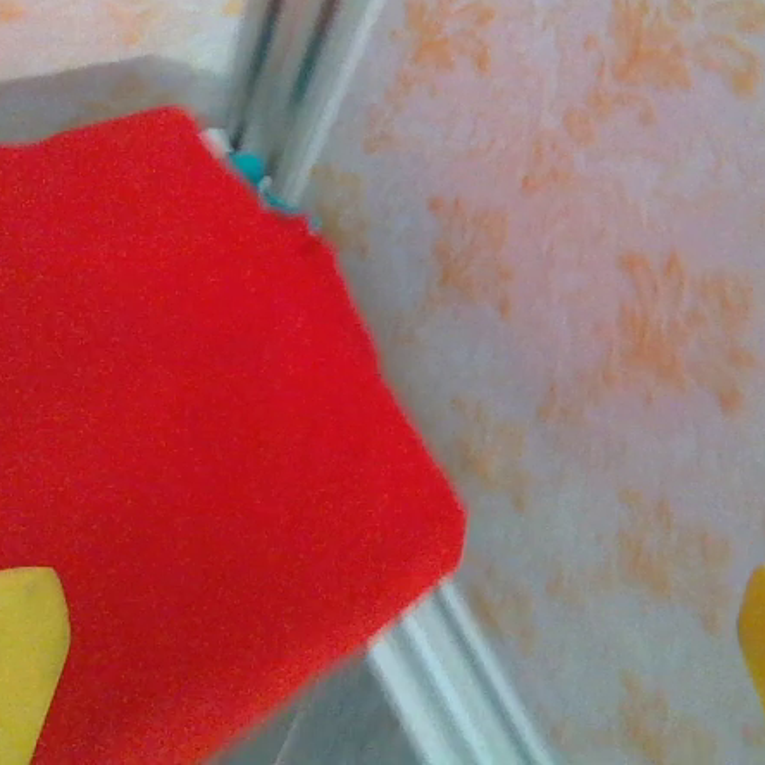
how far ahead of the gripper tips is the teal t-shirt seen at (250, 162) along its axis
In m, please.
0.236 m
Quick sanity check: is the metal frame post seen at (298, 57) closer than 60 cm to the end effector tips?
yes
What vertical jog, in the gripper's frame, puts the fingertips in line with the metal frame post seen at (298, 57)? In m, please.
0.057 m up
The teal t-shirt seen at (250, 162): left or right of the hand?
left
